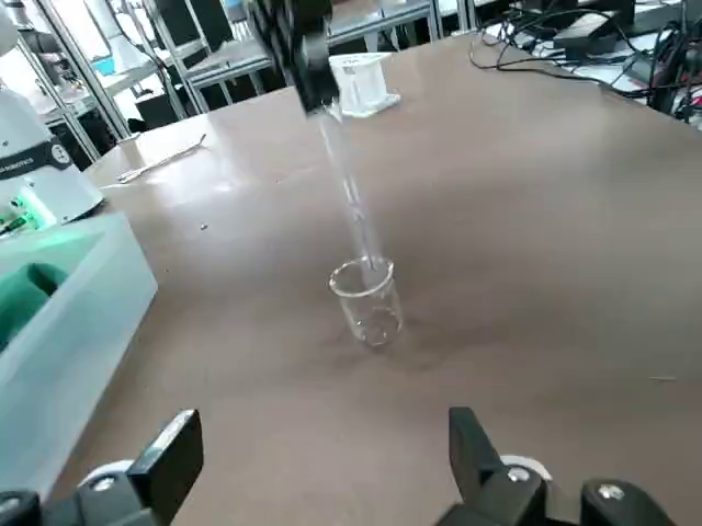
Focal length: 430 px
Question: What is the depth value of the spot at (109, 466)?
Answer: 32.0 cm

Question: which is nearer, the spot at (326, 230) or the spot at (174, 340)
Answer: The spot at (174, 340)

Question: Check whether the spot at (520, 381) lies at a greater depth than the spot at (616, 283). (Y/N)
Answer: N

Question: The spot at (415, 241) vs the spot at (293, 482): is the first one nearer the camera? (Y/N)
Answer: N

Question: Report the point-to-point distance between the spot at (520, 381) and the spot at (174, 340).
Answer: 32.4 cm

